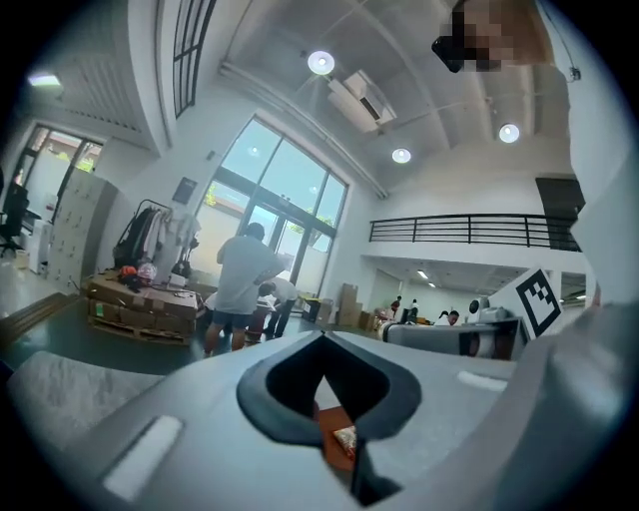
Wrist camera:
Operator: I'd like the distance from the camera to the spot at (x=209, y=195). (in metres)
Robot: 2.43 m
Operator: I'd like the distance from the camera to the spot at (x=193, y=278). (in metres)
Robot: 2.38 m
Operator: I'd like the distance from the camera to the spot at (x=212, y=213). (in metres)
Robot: 2.51 m
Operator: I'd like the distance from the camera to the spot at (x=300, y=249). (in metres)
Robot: 3.82 m
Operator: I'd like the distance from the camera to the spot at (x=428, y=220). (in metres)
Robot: 3.65 m
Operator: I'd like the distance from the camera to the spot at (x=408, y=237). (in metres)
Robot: 3.98 m
